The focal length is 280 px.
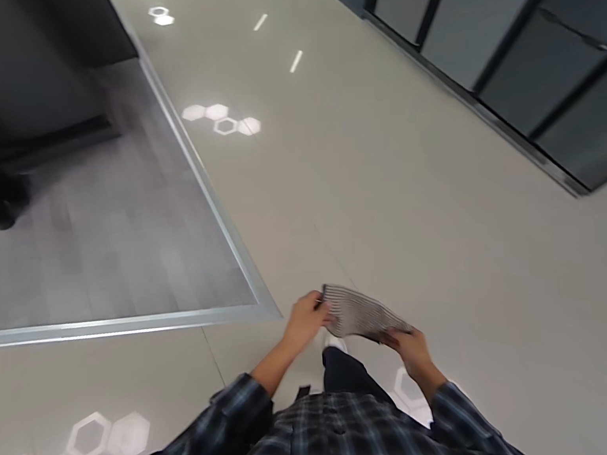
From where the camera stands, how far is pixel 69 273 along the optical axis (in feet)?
5.053

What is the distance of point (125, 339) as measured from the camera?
1.262 metres

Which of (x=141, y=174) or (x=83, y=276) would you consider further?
(x=141, y=174)

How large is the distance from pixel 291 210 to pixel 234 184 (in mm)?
433

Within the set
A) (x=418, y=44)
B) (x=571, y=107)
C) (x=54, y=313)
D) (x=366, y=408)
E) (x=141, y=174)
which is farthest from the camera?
(x=418, y=44)

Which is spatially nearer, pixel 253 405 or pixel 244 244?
pixel 253 405

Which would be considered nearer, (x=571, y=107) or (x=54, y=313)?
(x=54, y=313)

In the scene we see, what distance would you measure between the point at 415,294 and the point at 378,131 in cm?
104.7

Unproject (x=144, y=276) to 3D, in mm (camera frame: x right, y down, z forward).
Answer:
(-875, 273, 1535)

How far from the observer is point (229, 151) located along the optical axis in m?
2.040

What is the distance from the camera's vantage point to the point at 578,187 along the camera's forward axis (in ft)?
5.936

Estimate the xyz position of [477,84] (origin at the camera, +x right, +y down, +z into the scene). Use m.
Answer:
(1.300, -1.068, 2.067)

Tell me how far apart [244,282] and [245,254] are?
0.164 m

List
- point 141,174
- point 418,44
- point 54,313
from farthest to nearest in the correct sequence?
point 418,44 → point 141,174 → point 54,313

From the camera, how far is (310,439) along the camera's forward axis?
29.3 cm

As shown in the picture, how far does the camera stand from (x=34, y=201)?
172.2cm

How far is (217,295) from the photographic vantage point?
1.558 meters

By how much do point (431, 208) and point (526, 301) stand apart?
2.128ft

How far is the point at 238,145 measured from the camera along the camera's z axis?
2101mm

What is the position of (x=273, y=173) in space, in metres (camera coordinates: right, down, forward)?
(-0.210, -0.383, 1.952)

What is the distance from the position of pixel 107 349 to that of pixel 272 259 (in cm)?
86.1

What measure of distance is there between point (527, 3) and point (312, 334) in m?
2.299

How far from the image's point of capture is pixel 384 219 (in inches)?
68.33
